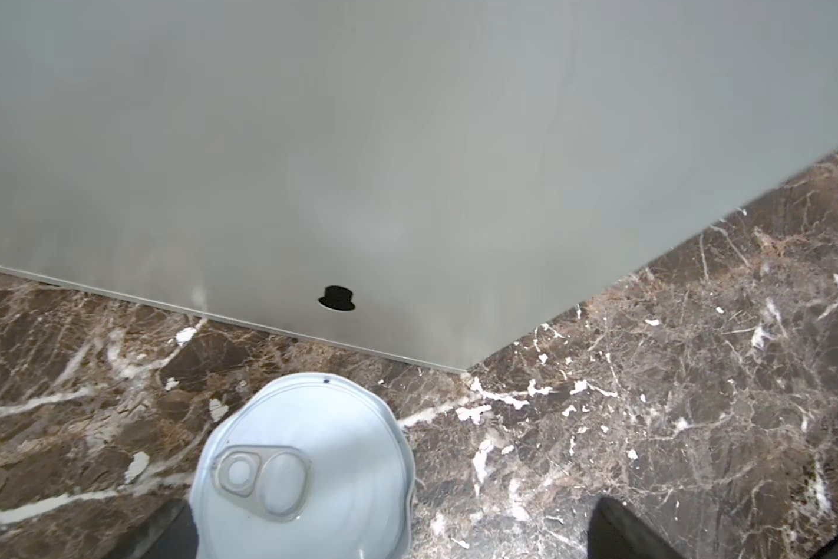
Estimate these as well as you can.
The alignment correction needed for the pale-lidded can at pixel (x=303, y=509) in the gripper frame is 2.7 cm to the left and 3.0 cm down.
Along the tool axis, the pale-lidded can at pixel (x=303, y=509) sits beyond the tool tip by 2.8 cm.
